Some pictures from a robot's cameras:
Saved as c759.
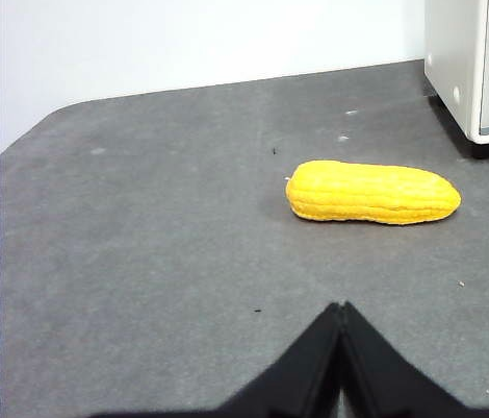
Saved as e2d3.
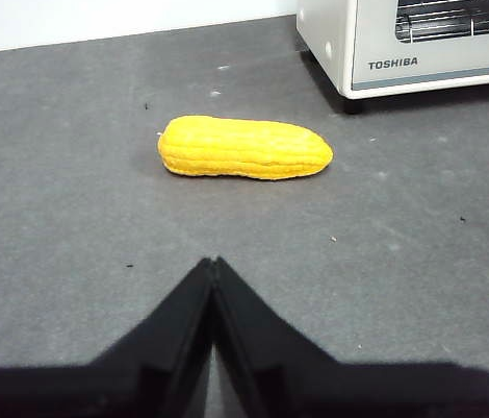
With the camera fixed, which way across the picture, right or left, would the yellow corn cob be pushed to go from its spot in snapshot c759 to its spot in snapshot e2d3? left
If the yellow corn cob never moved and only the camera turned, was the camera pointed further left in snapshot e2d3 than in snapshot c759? no
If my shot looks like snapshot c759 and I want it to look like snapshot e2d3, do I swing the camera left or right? right
